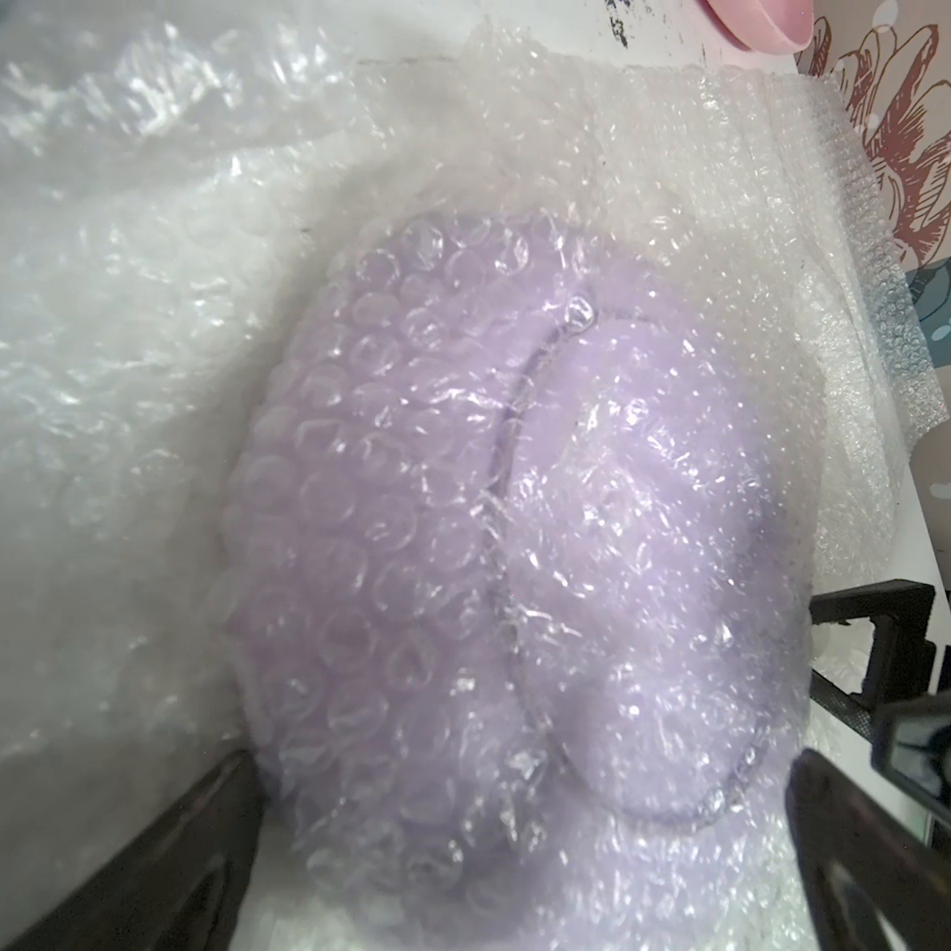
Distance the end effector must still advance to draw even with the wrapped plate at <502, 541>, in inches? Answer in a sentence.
Ignoring sideways offset, the wrapped plate at <502, 541> is ahead of the fingertips along the tool axis by 0.8 inches.
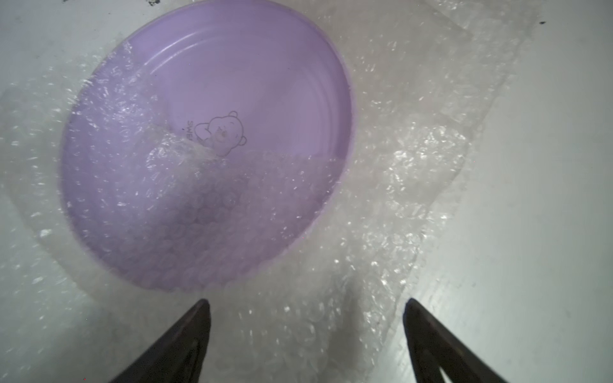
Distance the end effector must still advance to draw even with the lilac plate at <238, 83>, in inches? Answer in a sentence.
Ignoring sideways offset, the lilac plate at <238, 83> is ahead of the fingertips along the tool axis by 5.3 inches.
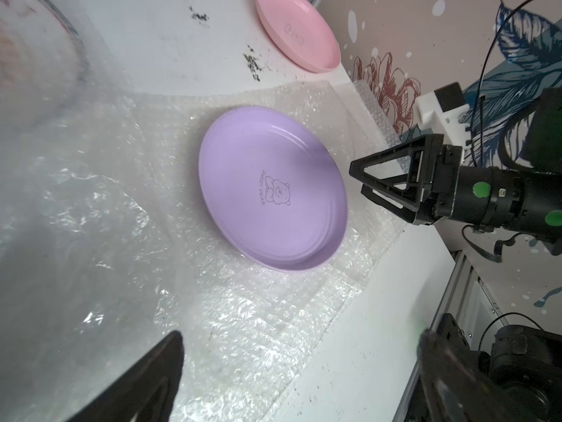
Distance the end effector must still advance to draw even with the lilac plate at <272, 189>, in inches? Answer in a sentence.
Ignoring sideways offset, the lilac plate at <272, 189> is ahead of the fingertips along the tool axis by 8.4 inches.
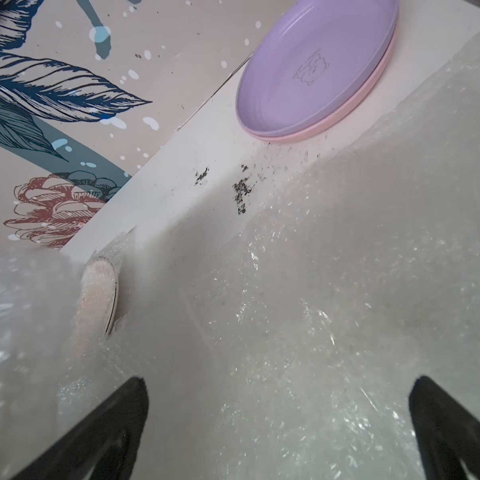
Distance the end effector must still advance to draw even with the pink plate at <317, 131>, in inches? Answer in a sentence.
Ignoring sideways offset, the pink plate at <317, 131> is ahead of the fingertips along the tool axis by 9.3 inches.
